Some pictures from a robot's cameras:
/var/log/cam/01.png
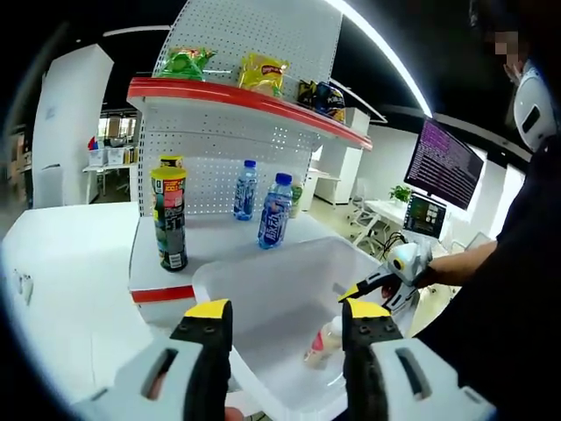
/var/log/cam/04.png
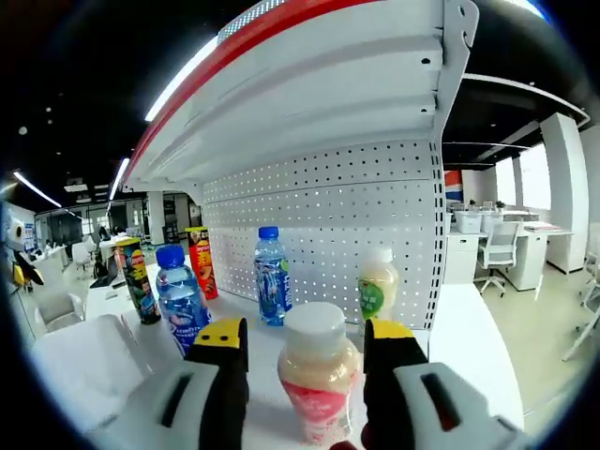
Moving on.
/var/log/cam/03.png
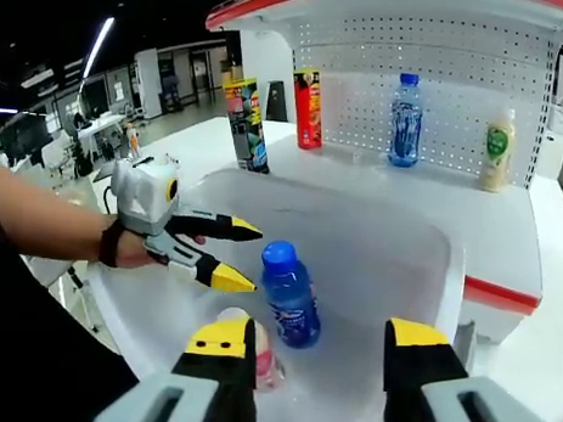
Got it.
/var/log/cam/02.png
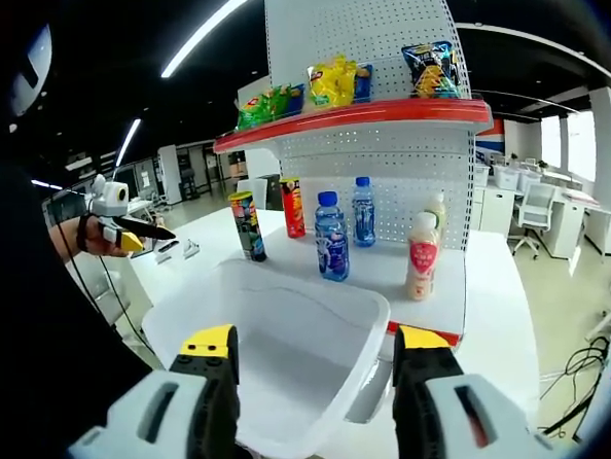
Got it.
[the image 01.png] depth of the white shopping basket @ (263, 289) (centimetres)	38.8
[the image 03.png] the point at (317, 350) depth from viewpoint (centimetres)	37.1
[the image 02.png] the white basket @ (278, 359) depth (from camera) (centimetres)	47.4
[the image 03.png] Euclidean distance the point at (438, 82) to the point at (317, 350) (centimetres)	60.0
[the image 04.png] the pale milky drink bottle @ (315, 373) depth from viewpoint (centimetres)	9.8
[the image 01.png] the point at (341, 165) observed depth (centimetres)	426.3
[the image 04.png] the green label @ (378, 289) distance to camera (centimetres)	25.7
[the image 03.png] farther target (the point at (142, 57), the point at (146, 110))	point at (146, 110)
